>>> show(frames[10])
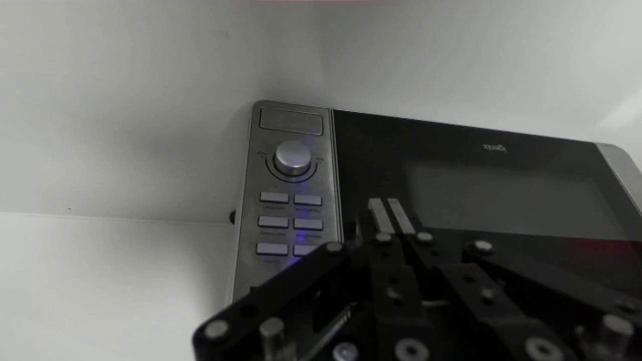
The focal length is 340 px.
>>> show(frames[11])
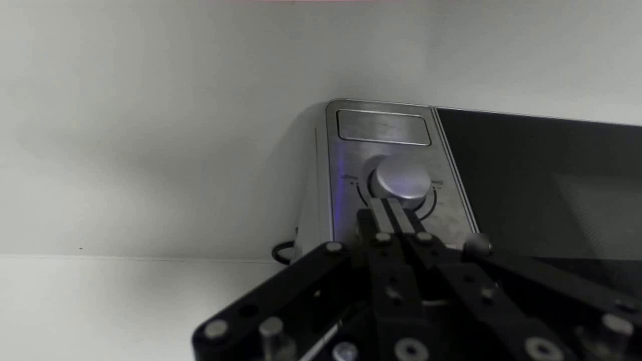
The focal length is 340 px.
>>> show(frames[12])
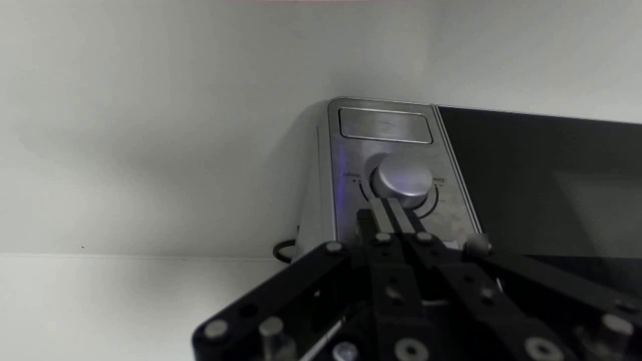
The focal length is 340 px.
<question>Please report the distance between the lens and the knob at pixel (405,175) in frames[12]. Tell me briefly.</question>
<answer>Maybe 182 mm.</answer>
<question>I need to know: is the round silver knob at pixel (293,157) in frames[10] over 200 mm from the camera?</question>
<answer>yes</answer>
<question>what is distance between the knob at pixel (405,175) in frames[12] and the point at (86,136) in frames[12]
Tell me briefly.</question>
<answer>approx 247 mm</answer>
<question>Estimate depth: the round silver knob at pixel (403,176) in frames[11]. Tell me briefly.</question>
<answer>Maybe 182 mm.</answer>
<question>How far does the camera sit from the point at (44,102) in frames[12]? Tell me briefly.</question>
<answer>About 242 mm from the camera.</answer>
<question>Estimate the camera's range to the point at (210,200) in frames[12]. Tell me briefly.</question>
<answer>Somewhere near 346 mm.</answer>
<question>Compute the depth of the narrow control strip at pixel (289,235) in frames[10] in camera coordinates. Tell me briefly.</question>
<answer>Close to 258 mm.</answer>
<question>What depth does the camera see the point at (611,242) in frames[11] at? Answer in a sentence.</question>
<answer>I'd say 191 mm.</answer>
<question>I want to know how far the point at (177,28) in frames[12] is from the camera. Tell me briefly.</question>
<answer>202 mm or so.</answer>
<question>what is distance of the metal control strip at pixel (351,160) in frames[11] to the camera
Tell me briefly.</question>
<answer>About 199 mm.</answer>
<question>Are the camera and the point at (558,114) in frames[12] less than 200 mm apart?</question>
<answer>no</answer>
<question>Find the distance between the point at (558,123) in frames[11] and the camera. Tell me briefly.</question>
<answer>Depth: 251 mm.</answer>
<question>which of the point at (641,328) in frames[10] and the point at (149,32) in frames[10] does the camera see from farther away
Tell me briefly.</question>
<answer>The point at (149,32) in frames[10], by depth.</answer>
